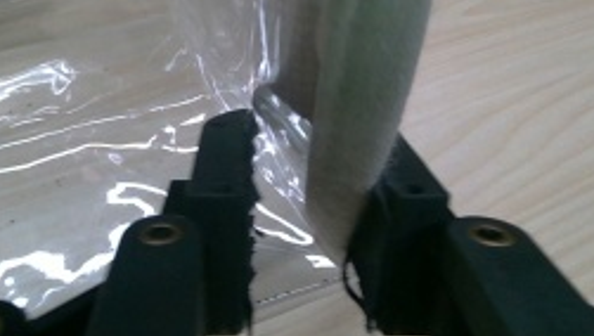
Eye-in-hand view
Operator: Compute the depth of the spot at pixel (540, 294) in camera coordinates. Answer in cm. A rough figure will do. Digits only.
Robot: 7
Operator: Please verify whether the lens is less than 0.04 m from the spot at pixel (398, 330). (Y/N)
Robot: N.
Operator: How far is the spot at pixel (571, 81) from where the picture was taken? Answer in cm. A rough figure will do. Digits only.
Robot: 27
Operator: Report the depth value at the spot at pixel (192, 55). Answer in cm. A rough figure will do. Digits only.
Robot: 24
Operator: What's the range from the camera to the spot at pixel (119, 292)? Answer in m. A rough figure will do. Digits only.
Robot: 0.06
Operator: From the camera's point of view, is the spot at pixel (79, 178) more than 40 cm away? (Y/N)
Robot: N.
